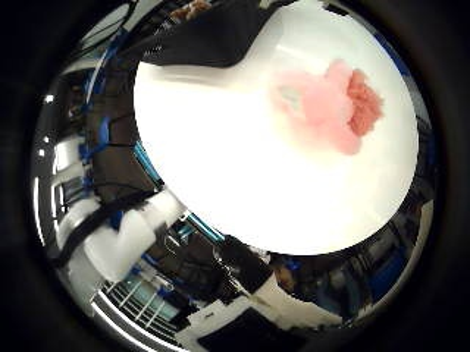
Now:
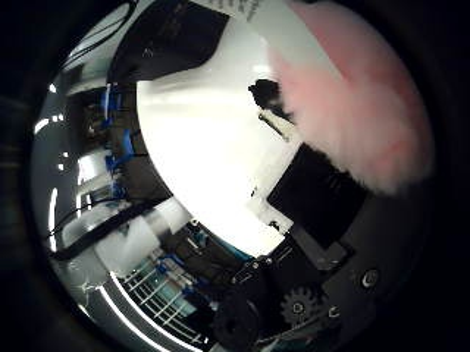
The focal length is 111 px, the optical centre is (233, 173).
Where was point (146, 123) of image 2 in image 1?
[144, 109]
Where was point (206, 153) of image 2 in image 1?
[218, 147]
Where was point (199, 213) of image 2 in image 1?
[197, 205]
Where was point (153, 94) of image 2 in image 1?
[160, 80]
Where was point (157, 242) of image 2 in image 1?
[153, 237]
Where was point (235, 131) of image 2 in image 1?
[251, 132]
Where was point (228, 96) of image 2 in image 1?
[249, 102]
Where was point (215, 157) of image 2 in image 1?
[227, 152]
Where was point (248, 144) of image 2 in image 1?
[261, 144]
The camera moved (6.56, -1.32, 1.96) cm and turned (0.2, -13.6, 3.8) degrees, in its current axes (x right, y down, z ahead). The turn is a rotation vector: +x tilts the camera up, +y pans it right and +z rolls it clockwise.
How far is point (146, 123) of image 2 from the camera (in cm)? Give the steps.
In image 1: (144, 109)
Lens distortion: too large to triangulate
Depth by eye ≈ 26.5 cm
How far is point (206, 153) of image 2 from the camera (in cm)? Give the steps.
In image 1: (218, 147)
Lens distortion: small
Corrected for the turn = (218, 147) rotated by (-0.2, 13.6, -3.8) degrees = (243, 148)
Shift in x = 243 - 206 = 37 px
Pixels from centre = 243 - 233 = 10 px
Depth = (focal length · move right - pixels from centre · move ahead) / shift = (111 · 6.56 - 10 · 1.96) / 37 = (728.16 - 19.6) / 37 = 708.56 / 37 = 19.2 cm
